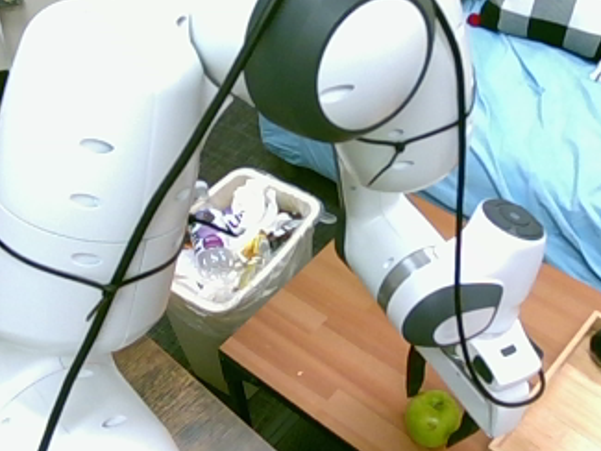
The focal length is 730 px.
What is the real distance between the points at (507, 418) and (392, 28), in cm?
56.7
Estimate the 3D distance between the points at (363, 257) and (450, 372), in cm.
21.2
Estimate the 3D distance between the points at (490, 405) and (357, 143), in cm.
41.0
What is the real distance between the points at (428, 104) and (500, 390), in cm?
40.9
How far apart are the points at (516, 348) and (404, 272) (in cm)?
18.0
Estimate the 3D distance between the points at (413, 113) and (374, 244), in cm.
26.5
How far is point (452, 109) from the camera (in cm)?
50.8
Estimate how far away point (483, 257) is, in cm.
71.0
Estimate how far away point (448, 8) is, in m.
0.466
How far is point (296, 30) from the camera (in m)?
0.348
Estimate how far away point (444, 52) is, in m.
0.477
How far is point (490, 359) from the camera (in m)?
0.781
